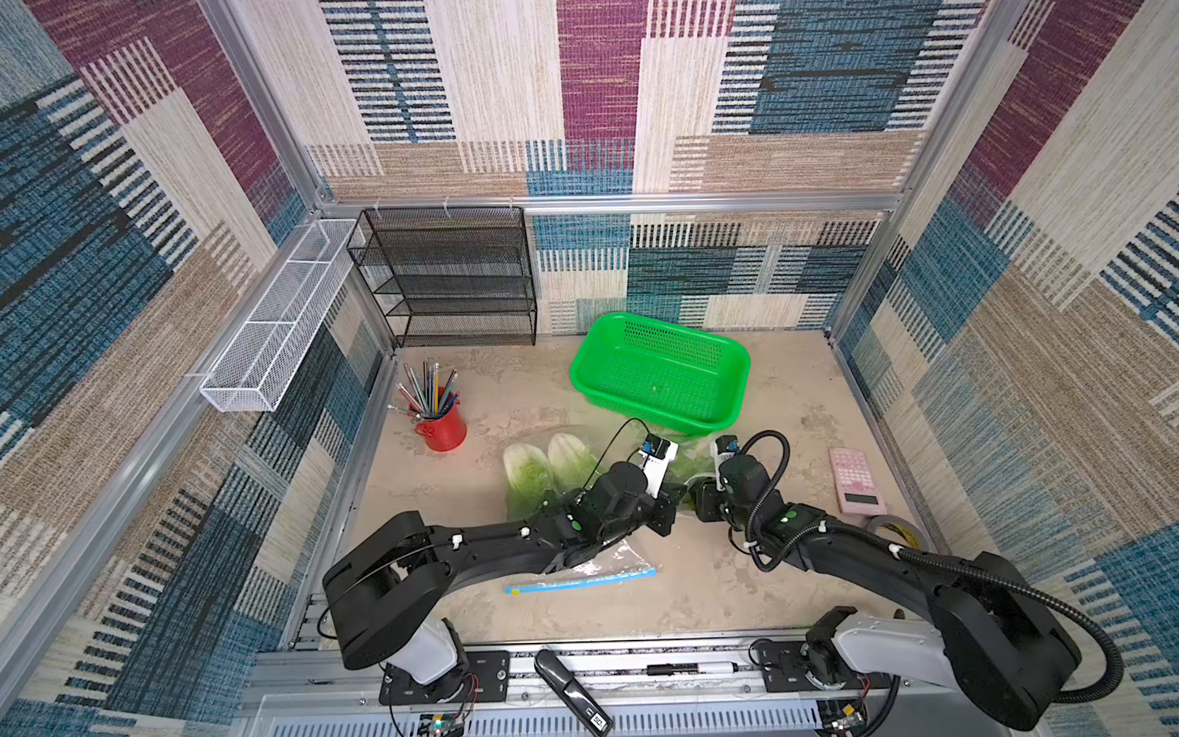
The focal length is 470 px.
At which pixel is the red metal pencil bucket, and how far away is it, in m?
(444, 434), 1.039 m
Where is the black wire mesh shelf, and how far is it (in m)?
(439, 276), 1.114 m
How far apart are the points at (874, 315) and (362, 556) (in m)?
1.14
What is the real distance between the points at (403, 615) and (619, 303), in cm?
90.4
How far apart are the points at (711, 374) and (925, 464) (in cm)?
47.0
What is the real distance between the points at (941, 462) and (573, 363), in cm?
76.0
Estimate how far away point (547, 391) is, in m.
1.12
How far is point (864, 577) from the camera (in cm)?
53.8
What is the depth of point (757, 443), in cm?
76.8
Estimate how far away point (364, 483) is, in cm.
98.4
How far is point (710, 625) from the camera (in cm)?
80.0
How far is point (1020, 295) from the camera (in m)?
0.72
